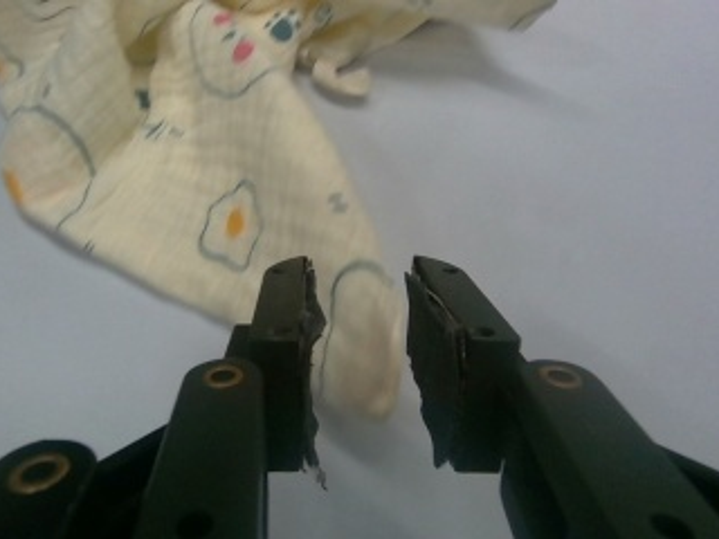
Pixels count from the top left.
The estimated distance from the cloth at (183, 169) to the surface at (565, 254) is 14 centimeters.
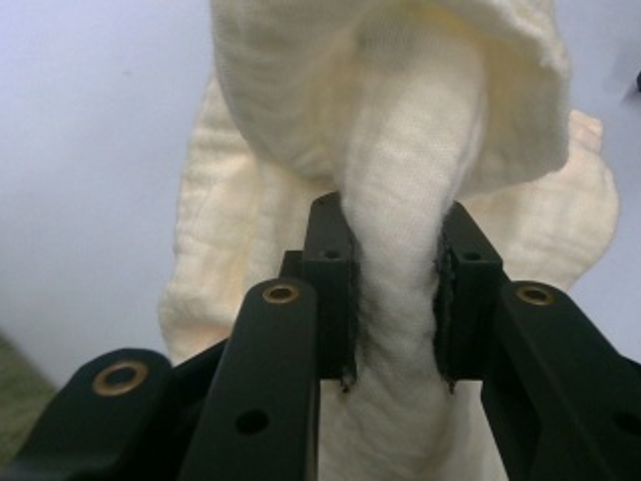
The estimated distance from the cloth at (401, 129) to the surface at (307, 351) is 5 centimeters.
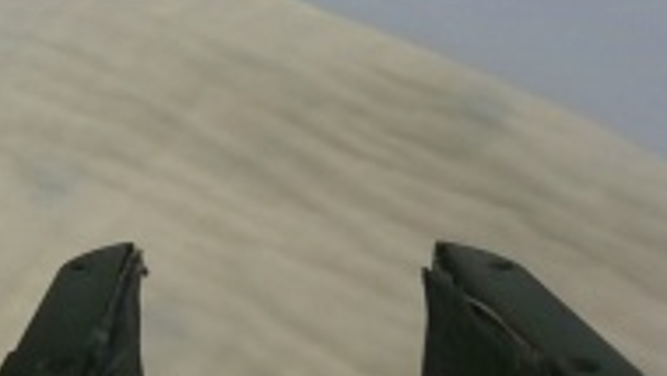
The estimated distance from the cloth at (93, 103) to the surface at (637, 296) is 14 centimeters.
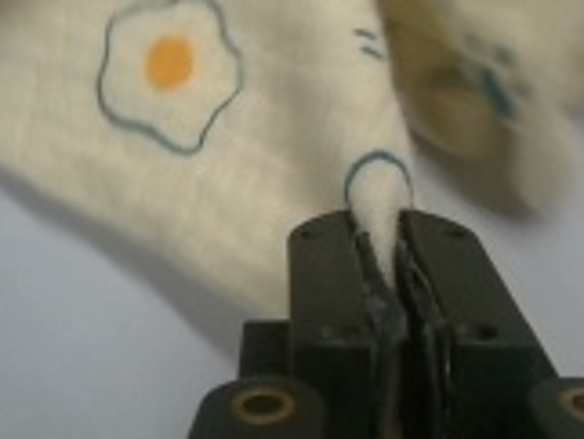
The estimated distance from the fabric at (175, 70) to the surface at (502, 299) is 7 centimeters.
